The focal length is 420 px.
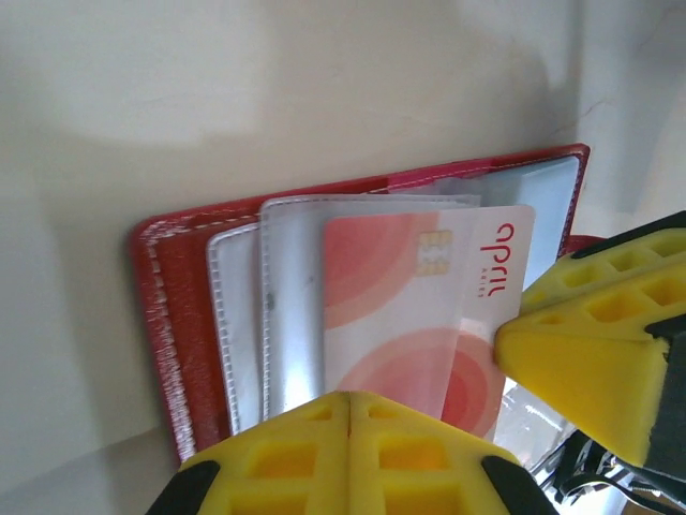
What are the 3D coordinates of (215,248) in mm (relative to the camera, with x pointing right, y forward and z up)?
(-24, 79, 2)

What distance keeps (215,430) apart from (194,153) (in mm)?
60

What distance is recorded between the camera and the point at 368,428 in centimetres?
7.3

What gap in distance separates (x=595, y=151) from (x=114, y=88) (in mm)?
179

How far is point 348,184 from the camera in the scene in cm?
9.6

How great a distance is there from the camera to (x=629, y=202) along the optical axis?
0.721 feet

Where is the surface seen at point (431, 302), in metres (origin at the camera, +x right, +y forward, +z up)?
(0.022, 0.106, -0.011)

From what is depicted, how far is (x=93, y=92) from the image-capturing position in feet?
0.203

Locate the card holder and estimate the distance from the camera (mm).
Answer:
[161,300], 76 mm

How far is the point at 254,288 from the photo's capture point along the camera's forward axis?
0.086 metres

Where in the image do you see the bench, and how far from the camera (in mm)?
[322, 97], 86 mm

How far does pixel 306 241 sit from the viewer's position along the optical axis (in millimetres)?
88

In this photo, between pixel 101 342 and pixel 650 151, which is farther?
pixel 650 151

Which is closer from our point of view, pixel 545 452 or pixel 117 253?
pixel 117 253

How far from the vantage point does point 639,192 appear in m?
0.224

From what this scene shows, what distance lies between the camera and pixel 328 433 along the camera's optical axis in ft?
0.234

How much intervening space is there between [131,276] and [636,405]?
0.108 m

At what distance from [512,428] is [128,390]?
20.8 cm

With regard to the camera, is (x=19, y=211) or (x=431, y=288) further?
(x=431, y=288)
